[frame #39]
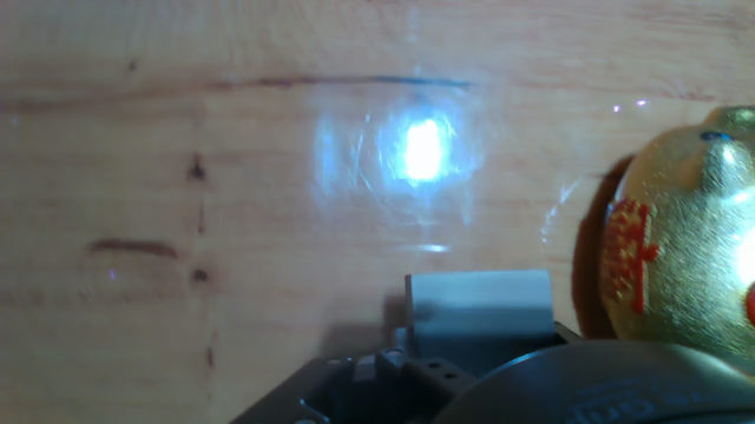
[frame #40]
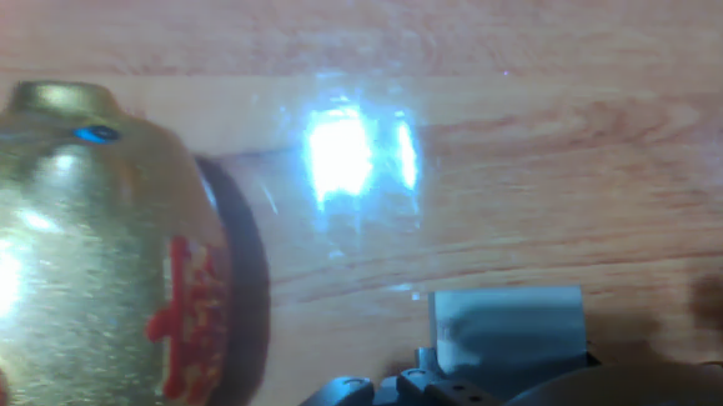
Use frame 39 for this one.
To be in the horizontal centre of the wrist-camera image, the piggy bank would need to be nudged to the left.
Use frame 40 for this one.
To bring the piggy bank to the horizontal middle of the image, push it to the right.
